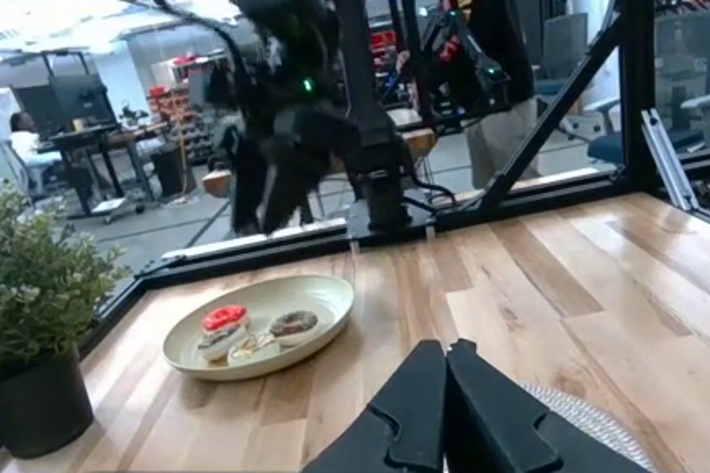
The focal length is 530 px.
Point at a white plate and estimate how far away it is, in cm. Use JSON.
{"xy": [319, 295], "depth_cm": 62.5}
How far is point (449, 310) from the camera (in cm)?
54.9
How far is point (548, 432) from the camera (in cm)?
6.8
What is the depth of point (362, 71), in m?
0.677
